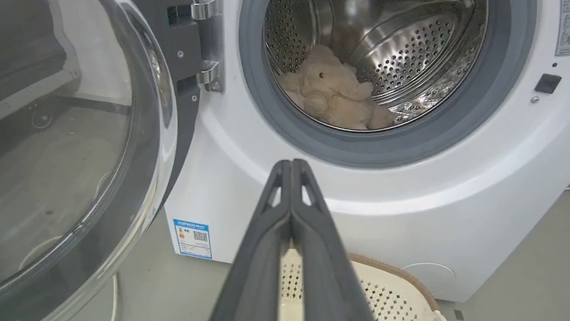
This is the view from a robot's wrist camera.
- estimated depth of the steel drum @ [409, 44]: 67 cm.
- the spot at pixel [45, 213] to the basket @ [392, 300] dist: 51 cm.
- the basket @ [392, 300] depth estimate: 50 cm.
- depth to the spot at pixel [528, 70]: 32 cm.
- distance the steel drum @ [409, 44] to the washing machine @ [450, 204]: 43 cm.
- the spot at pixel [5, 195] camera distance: 23 cm.
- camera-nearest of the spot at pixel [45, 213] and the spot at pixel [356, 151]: The spot at pixel [45, 213].
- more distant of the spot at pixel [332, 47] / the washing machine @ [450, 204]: The spot at pixel [332, 47].
